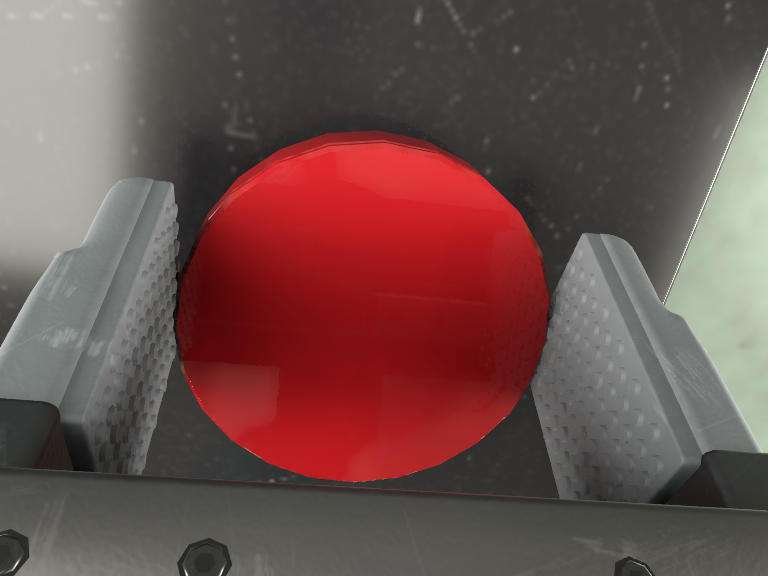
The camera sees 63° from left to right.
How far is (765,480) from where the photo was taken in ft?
0.275

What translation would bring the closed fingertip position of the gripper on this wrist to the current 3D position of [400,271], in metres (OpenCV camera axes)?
(0.006, -0.002, -0.007)

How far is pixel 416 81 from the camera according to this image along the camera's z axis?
13.5cm

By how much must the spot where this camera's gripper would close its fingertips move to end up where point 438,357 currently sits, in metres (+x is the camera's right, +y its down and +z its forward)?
(0.014, 0.016, 0.002)

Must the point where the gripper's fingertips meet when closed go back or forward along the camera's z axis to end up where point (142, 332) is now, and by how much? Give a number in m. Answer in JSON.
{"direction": "back", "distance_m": 0.034}

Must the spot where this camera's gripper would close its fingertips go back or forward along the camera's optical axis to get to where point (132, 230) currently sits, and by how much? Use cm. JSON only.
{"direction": "back", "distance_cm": 3.0}

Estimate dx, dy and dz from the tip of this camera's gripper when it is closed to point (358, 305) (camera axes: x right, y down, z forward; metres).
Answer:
(-0.003, 0.005, -0.005)

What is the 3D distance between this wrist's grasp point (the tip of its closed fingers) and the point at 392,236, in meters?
0.014

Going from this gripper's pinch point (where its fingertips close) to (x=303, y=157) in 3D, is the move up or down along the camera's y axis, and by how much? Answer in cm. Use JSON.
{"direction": "up", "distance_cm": 2.2}

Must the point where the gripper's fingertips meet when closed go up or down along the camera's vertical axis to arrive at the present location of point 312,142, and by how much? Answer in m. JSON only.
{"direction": "up", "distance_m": 0.027}

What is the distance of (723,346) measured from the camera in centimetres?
19.3

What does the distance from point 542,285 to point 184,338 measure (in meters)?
0.073

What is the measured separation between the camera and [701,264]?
0.593ft

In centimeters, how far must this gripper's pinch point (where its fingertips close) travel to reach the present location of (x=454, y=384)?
2.9

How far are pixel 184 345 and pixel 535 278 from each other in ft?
0.237

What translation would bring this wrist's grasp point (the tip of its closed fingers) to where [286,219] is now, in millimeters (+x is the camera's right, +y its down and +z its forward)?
(-16, -11, -13)

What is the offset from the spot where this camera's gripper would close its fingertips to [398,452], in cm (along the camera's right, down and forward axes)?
(0.6, 3.9, 1.1)

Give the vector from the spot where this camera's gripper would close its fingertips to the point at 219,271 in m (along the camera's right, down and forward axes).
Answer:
(-0.029, -0.002, -0.011)

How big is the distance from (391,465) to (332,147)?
7.3 centimetres

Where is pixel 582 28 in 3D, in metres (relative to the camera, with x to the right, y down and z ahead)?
(0.042, -0.056, 0.135)
